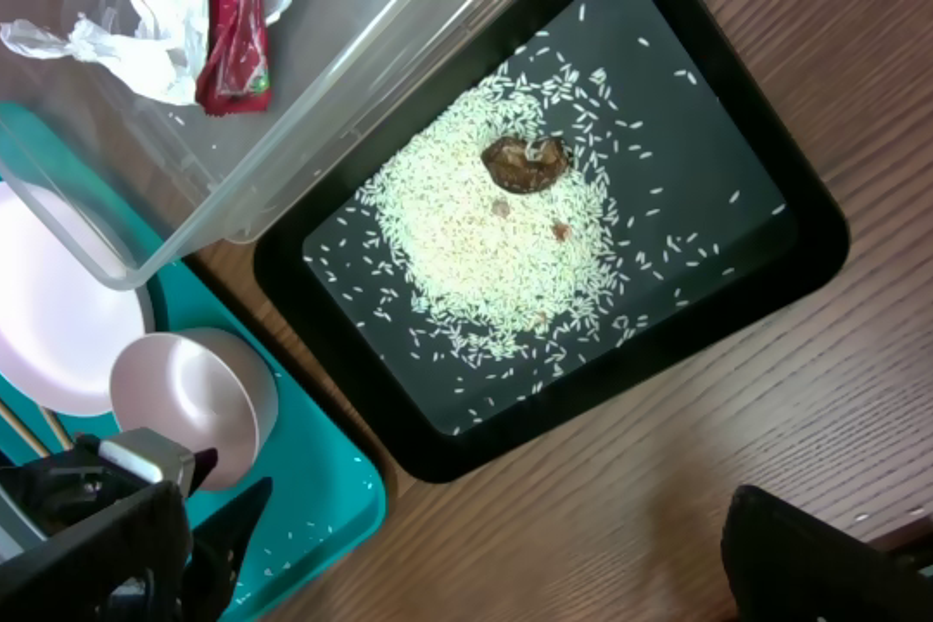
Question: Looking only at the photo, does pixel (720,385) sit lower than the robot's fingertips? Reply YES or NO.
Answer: NO.

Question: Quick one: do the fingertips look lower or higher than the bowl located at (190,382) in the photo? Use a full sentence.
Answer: In the photo, the fingertips appear lower than the bowl located at (190,382).

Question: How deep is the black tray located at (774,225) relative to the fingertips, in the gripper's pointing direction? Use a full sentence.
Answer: Projected onto the approach axis, the distance from the fingertips to the black tray located at (774,225) comes to 20.5 cm.

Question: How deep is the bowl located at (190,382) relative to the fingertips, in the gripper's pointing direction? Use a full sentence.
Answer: Projected onto the approach axis, the distance from the fingertips to the bowl located at (190,382) comes to 27.9 cm.

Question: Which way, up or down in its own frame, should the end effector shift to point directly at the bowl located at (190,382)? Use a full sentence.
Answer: To aim directly at the bowl located at (190,382), the end effector must shift, in its own frame, down.

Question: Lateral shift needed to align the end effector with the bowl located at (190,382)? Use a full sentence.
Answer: In the left-right direction, the bowl located at (190,382) is displaced from the claw by 19.5 cm left.

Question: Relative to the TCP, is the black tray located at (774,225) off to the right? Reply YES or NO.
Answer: YES

